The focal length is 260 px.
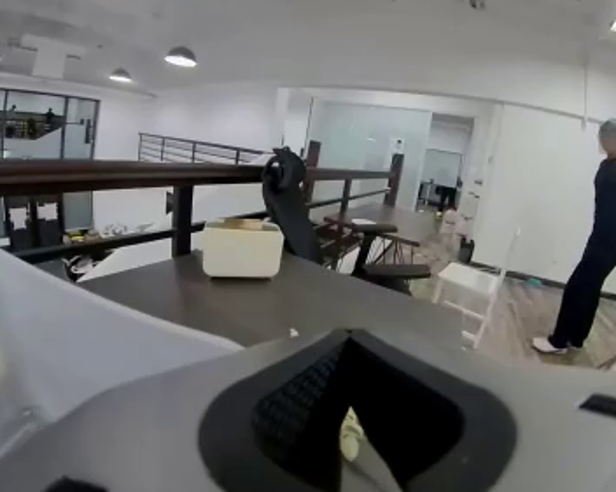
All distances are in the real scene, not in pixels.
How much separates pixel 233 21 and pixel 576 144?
18.411ft

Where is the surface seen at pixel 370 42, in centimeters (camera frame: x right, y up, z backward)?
(80.4, 275.3, -286.6)

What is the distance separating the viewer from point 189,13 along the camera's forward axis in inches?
130.22

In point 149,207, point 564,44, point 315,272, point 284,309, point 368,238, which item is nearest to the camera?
point 284,309

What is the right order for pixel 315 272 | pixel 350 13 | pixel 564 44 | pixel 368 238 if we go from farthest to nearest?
pixel 350 13 → pixel 564 44 → pixel 368 238 → pixel 315 272

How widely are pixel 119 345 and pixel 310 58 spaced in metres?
4.25

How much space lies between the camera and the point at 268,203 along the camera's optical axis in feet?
2.94

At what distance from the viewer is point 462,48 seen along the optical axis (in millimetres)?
2344

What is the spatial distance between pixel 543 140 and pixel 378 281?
3.23m

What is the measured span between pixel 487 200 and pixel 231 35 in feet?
16.51

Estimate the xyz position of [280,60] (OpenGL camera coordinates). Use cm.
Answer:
(-49.5, 290.7, -354.1)

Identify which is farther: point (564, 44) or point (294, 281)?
point (564, 44)

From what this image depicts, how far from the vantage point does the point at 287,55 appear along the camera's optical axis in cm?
346.1

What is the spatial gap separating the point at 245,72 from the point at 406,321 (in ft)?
15.45

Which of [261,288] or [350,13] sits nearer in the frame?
[261,288]

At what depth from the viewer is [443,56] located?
8.180 ft

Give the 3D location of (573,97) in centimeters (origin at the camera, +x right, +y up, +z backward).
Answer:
(304.8, 160.8, -183.5)

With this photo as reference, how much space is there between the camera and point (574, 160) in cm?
211.9

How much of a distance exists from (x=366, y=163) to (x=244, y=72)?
281.9 cm

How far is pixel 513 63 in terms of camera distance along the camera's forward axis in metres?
2.10

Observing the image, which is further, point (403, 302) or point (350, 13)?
point (350, 13)

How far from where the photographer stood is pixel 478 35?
7.204 ft

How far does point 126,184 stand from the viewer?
642 mm
